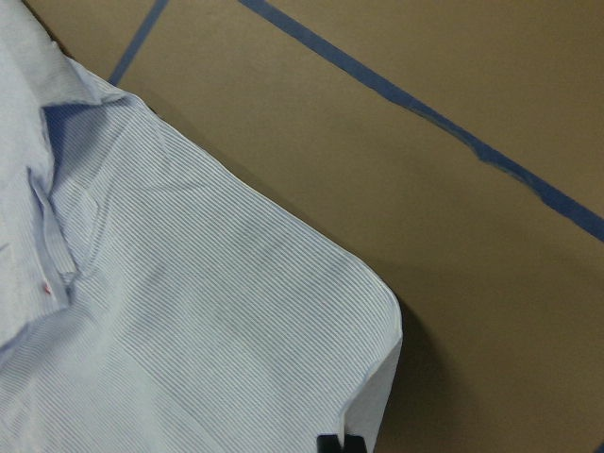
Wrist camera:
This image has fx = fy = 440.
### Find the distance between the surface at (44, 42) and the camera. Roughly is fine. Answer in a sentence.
The depth is 33 cm.

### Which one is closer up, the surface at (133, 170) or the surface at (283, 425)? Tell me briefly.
The surface at (283, 425), I think.

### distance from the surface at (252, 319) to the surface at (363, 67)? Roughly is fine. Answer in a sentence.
My estimate is 18 cm.

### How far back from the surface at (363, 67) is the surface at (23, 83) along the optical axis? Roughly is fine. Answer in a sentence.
My estimate is 7 cm.

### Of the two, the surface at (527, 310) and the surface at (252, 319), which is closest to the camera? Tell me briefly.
The surface at (527, 310), by the look of it.

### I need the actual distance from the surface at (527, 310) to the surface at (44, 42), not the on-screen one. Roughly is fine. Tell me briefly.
38 cm or so.

